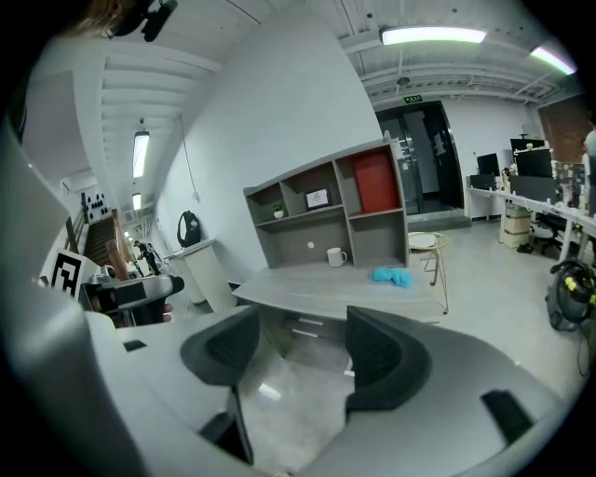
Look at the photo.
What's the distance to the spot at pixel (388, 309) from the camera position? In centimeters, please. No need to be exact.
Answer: 40 cm
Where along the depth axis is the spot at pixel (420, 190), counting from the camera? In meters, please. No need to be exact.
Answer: 2.50 m
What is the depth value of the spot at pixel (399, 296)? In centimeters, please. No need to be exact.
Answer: 44 cm
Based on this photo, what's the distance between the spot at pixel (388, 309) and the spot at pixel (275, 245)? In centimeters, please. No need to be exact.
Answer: 88 cm
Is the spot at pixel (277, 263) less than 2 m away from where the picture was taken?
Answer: Yes
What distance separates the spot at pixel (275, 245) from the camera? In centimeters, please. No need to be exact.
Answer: 109 cm
